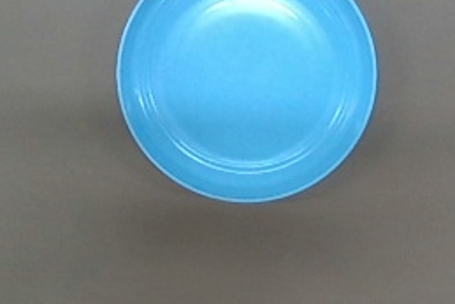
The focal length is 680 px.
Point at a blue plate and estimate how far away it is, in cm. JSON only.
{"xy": [246, 65], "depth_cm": 53.5}
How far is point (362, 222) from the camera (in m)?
0.568
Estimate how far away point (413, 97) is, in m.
0.552
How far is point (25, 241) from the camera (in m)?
0.559
